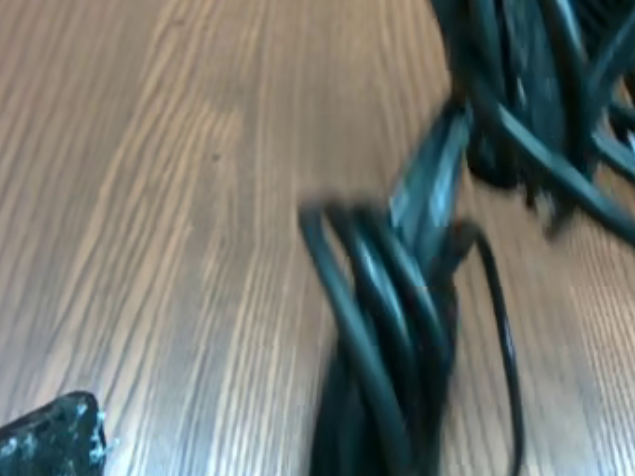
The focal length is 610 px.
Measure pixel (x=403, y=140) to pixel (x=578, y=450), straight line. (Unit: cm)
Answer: Around 22.1 cm.
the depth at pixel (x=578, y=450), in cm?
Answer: 29.8 cm from the camera.
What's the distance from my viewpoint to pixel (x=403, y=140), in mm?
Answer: It's roughly 409 mm from the lens.
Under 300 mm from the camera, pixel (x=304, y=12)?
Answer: no
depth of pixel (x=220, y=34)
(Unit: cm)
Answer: About 45.7 cm.
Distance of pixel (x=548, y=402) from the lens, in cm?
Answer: About 31.1 cm from the camera.
